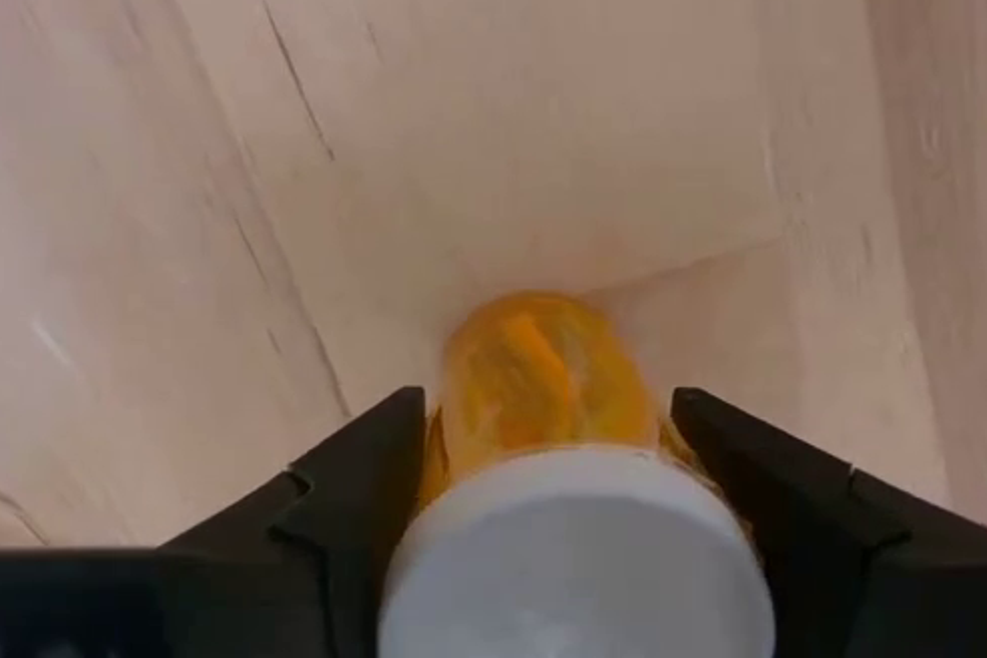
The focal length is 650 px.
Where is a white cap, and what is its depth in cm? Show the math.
Location: (576, 556)
Opposite edges: (396, 552), (753, 552)
Size in pixels = 753 - 396 = 357 px
Real size: about 3.8 cm
Depth = focal length * real size / size in pixels = 650 * 3.8 / 357 = 6.9 cm
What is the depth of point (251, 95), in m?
0.113
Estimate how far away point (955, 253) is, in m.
0.129
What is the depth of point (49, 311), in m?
0.126
